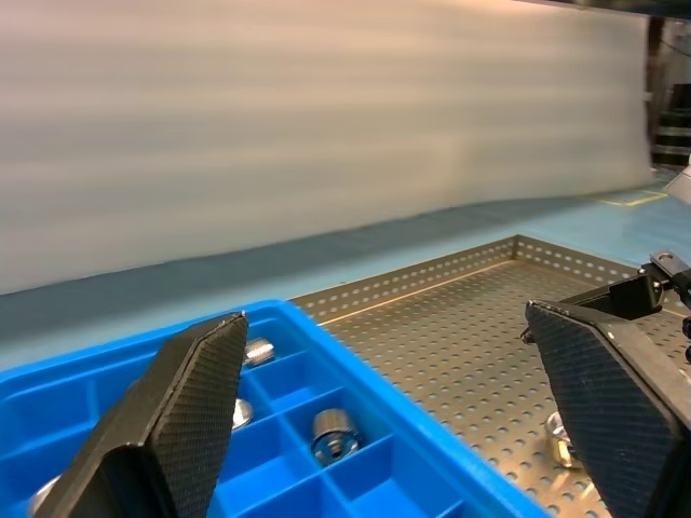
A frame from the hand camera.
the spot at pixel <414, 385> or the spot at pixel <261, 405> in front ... the spot at pixel <261, 405>
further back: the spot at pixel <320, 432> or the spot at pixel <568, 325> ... the spot at pixel <320, 432>
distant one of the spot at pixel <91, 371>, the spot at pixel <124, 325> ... the spot at pixel <124, 325>
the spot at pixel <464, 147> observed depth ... 83.6 cm
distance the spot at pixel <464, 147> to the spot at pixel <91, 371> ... 74.0 cm
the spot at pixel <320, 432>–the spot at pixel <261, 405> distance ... 5.0 cm
